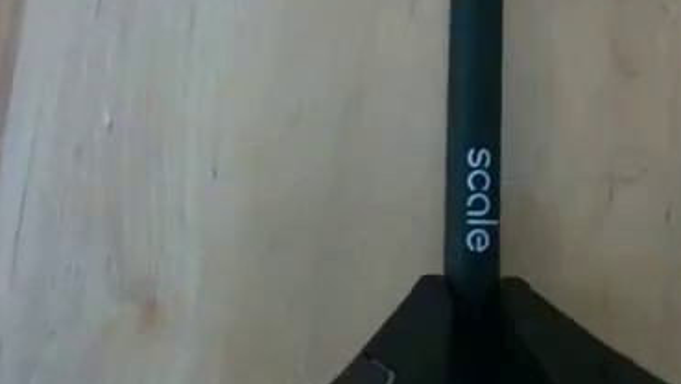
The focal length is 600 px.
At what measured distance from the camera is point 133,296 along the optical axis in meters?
0.096

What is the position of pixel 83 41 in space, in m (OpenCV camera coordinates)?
(-0.039, -0.023, 0.099)

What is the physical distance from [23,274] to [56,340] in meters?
0.012

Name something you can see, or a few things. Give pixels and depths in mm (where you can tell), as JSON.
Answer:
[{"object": "printed word", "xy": [480, 194]}, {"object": "black pen", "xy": [471, 82], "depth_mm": 87}]

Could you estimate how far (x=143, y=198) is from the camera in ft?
0.315

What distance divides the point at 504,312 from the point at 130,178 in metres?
0.060

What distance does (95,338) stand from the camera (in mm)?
96

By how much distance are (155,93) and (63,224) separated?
0.025 m

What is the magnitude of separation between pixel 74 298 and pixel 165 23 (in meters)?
0.045

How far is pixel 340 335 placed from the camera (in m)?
0.090

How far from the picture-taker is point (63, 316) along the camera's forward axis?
0.319 feet

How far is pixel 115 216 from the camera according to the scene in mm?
97

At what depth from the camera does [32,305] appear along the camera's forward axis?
0.098 m

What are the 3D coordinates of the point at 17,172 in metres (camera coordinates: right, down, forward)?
(-0.050, -0.003, 0.100)

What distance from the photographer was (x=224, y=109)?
9.5 centimetres
